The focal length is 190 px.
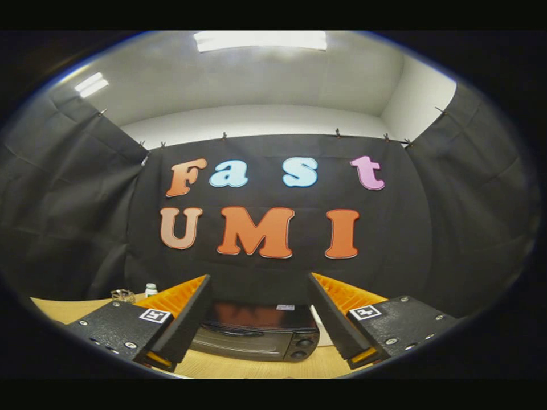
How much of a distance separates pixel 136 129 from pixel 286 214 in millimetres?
2901

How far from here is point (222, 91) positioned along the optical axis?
2031mm

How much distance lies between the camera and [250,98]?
2.218 meters

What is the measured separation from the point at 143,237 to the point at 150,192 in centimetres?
34.4

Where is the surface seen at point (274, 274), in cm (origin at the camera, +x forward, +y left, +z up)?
(81.5, -0.8, -37.3)

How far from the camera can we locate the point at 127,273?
82.9cm

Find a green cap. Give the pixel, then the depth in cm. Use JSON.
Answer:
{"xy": [151, 290], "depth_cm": 48.1}

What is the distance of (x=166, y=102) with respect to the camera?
1.991 meters

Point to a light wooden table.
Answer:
[72, 310]

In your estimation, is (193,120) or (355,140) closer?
(355,140)

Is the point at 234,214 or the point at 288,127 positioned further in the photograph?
the point at 288,127

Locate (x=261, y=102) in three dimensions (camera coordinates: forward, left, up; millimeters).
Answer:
(2309, 144, 1698)

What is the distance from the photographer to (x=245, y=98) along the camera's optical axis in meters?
2.197

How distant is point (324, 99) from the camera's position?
7.273ft

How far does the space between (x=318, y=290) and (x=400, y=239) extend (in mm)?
954

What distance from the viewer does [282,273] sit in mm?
813

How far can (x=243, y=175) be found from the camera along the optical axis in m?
1.002

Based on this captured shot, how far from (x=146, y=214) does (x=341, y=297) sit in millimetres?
1204

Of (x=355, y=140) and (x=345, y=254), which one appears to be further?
(x=355, y=140)
